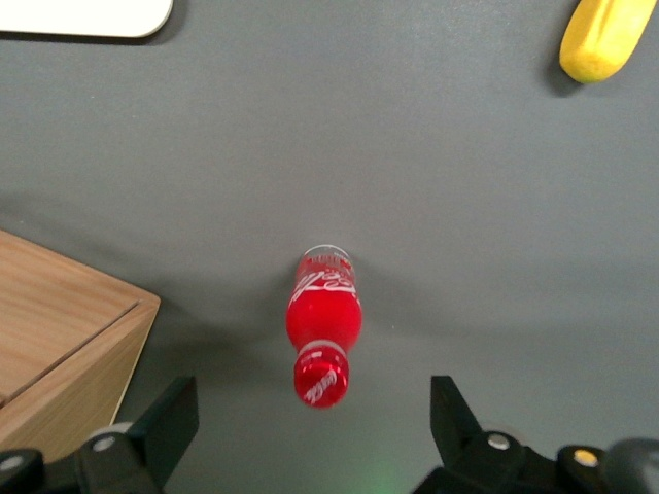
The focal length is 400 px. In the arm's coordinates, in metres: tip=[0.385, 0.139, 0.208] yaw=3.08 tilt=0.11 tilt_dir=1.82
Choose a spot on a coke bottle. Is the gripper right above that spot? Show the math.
Coke bottle: pixel (322, 321)
Where the gripper would land: (314, 292)
Error right in the picture: about 0.005 m
Error up in the picture: about -0.011 m
Picture right, in the arm's axes = (cos(yaw), sin(yaw)) = (cos(3.08), sin(3.08)) = (-0.998, 0.062)
Picture up, in the arm's axes = (-sin(yaw), cos(yaw)) = (-0.062, -0.998)
Move = error right * picture right + error up * picture up = 0.005 * (-0.998, 0.062) + (-0.011) * (-0.062, -0.998) = (-0.004, 0.011) m
Target = tip + move = (0.385, 0.139) + (-0.004, 0.011) = (0.381, 0.150) m
Length of the move = sqrt((-0.004)^2 + 0.011^2) = 0.012 m
Lined up (within 0.02 m)? 0.012 < 0.02, so yes
